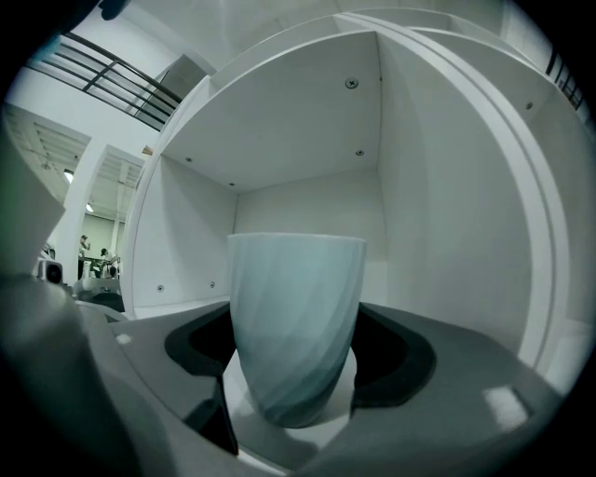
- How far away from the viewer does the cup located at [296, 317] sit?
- approx. 46mm
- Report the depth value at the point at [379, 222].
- approx. 234mm
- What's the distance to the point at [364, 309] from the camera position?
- approx. 64mm
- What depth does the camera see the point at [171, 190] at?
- approx. 226mm
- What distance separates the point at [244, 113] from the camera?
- approx. 146mm
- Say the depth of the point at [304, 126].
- approx. 171mm
